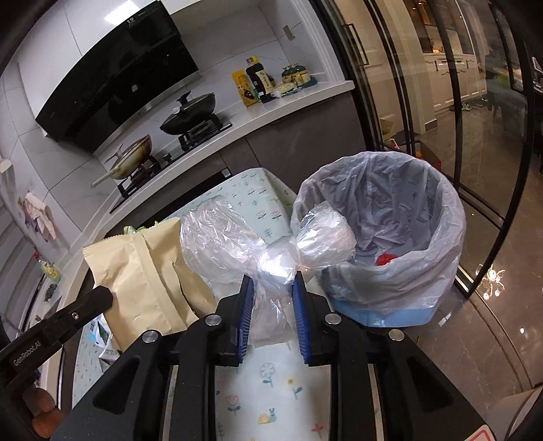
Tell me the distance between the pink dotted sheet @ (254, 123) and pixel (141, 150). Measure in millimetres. pink dotted sheet not found
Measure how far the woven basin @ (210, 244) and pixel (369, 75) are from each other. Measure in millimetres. not in view
Which lies at a shorter distance from the camera: pixel (330, 131) or the translucent liner @ (407, 189)? translucent liner @ (407, 189)
For this image, determine the depth of pixel (328, 223). Measure in millimetres. 138
